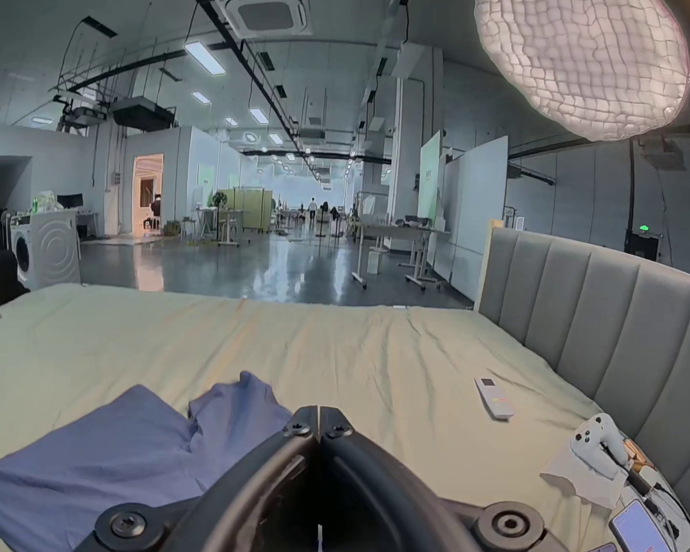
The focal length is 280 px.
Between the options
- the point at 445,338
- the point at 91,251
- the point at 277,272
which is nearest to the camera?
the point at 445,338

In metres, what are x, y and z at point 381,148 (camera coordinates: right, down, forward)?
(1.014, -3.415, 6.935)

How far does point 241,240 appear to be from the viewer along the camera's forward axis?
18.499ft

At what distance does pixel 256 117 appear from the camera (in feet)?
21.575

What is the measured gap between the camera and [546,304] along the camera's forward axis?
2.208 feet

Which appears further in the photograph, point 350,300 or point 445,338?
point 350,300

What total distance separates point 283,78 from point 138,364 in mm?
7949

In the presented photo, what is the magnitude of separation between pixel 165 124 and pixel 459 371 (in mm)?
8098

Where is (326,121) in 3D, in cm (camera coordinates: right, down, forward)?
(-45.2, -446.2, 723.0)

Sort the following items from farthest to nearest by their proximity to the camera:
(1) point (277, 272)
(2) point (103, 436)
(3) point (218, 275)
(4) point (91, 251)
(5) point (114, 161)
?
(5) point (114, 161), (4) point (91, 251), (1) point (277, 272), (3) point (218, 275), (2) point (103, 436)

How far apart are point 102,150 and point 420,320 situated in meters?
8.269

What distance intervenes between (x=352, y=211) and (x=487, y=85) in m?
5.046

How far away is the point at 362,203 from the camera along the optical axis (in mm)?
6874

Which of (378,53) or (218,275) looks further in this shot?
(378,53)

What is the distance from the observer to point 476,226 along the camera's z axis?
2.895m

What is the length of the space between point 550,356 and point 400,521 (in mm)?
825

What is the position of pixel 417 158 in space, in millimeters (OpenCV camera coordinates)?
(1600, -2538, 5604)

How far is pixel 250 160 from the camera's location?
6.799 metres

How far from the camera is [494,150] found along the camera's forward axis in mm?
2438

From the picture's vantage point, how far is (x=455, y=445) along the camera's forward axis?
1.246ft

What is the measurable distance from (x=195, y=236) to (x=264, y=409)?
252.67 inches

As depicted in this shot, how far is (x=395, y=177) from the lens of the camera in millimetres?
5726
